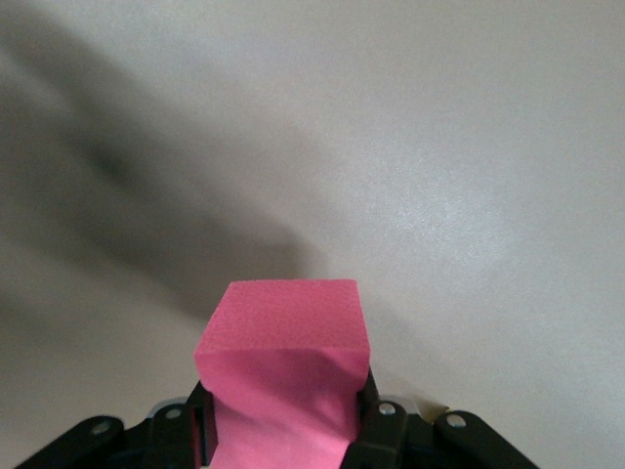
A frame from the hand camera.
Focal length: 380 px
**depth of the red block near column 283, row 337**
4.9 inches

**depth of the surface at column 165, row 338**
9.6 inches

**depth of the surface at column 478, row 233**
9.2 inches

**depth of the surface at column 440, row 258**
9.3 inches

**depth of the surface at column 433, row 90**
8.5 inches

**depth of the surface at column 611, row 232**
9.2 inches

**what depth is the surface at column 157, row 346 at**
9.7 inches

